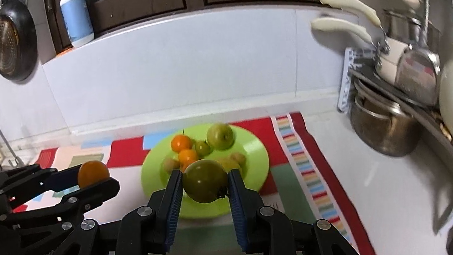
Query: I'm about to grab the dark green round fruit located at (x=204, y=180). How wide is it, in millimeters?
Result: Around 28 mm.
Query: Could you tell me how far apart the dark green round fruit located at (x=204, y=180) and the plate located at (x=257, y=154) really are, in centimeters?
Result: Around 22.9 cm.
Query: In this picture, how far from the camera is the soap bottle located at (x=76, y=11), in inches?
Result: Around 11.5 in.
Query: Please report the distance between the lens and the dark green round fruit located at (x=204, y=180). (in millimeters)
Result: Around 109 mm.
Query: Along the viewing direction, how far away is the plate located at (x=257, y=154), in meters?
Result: Around 0.318 m.
